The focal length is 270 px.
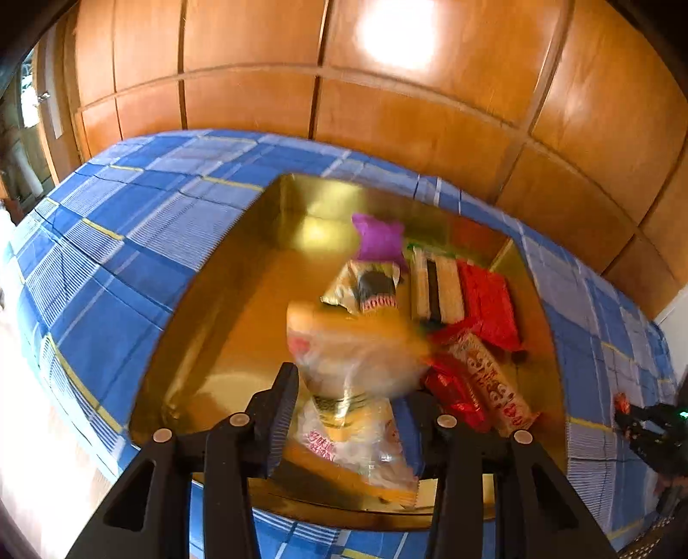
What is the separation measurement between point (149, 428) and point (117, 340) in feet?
0.341

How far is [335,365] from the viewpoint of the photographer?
0.314ft

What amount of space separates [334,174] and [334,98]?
18.9cm

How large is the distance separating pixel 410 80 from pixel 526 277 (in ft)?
1.236

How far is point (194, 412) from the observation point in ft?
0.490

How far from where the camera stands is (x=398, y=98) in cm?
35.9

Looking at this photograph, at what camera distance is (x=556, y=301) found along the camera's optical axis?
0.293m

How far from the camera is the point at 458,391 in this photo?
15.4cm

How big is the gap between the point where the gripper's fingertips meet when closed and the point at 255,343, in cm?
8.9

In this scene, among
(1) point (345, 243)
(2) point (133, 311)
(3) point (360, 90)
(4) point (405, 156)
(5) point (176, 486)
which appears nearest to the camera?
(5) point (176, 486)

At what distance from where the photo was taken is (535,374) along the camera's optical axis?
0.586ft

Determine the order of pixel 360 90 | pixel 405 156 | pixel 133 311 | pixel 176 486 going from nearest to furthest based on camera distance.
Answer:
pixel 176 486 → pixel 133 311 → pixel 360 90 → pixel 405 156

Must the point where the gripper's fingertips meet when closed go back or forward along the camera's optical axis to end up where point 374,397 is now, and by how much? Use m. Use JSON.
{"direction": "back", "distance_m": 0.039}

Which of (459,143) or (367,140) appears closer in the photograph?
(459,143)

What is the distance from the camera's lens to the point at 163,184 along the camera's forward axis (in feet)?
1.044

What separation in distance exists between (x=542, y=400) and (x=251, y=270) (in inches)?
11.06

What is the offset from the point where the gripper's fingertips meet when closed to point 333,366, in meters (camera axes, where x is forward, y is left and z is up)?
(-0.034, 0.003, 0.010)

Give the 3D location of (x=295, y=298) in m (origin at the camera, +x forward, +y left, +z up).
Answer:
(0.223, 0.039, 0.001)

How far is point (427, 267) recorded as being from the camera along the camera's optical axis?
24.2cm

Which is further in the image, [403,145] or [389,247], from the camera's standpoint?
[403,145]

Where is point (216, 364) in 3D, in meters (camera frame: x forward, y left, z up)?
(0.175, 0.091, -0.048)

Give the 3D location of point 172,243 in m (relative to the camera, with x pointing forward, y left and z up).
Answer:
(0.247, 0.188, 0.063)

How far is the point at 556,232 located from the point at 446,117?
33.4 cm

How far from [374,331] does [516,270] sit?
9.12 inches

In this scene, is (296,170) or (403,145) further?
(403,145)

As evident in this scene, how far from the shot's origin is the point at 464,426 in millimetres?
69

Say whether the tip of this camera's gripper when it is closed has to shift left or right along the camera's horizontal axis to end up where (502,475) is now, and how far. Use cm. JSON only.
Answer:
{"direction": "right", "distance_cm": 4.9}
